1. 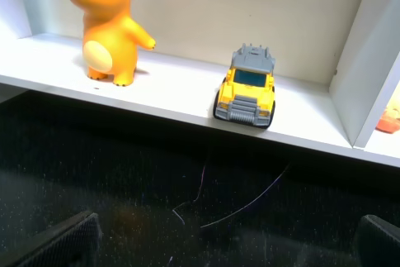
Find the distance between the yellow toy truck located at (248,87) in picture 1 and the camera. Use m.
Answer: 0.267 m.
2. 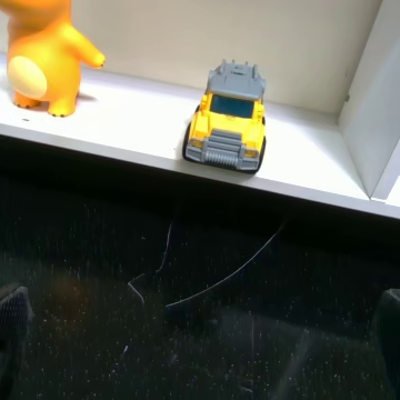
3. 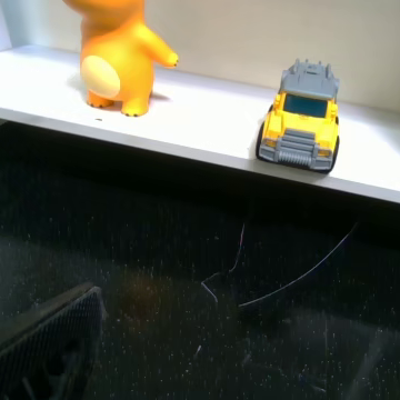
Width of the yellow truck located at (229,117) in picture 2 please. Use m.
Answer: 0.052 m.
